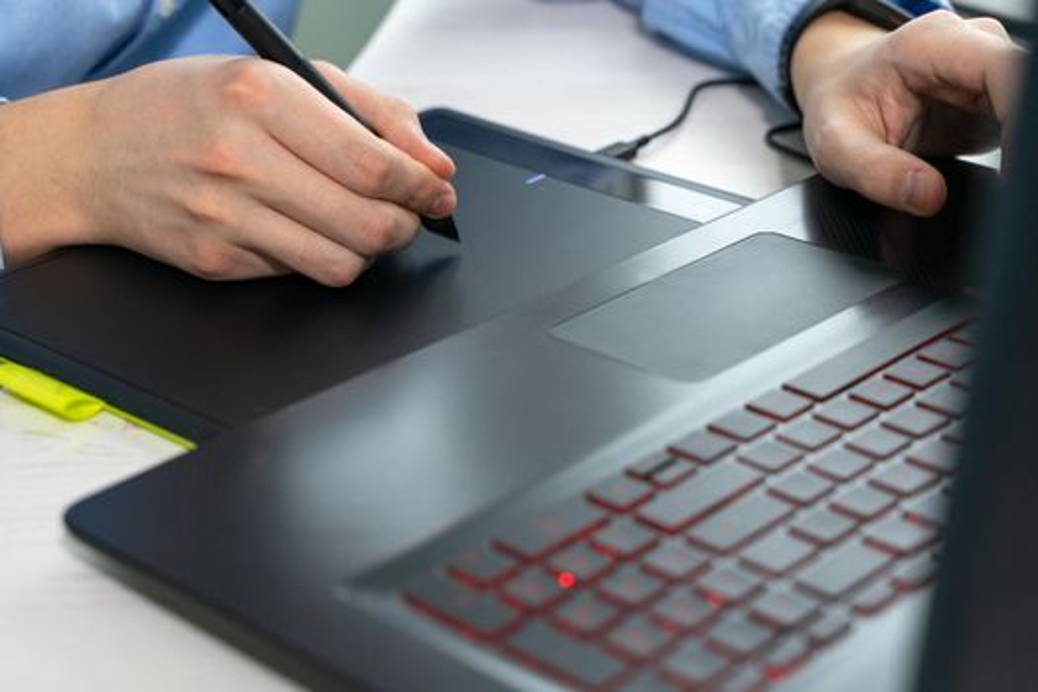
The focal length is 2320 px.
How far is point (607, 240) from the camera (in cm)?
77.9
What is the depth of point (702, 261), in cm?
74.0
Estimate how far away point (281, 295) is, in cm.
74.8
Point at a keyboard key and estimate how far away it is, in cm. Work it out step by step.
Location: (696, 497)
Edges: (643, 520), (756, 473)
Size in pixels = sqrt((756 - 643)^2 + (520 - 473)^2) = 122 px
True size ≈ 3.2 cm
Depth = focal length * true size / size in pixels = 2320 * 3.2 / 122 = 60.9 cm
